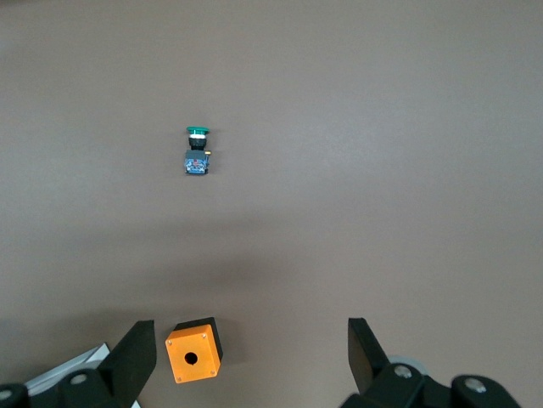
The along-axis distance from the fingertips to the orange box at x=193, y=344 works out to 0.361 m.
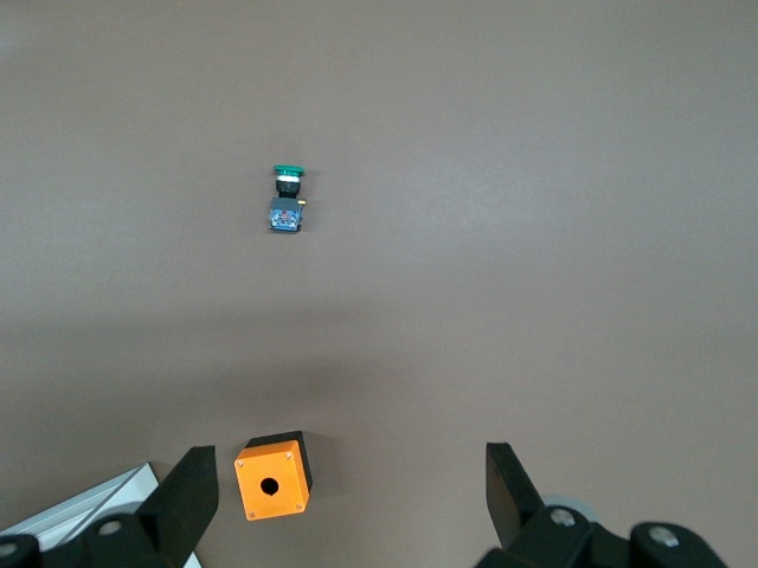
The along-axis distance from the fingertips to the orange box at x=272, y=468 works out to 0.365 m.
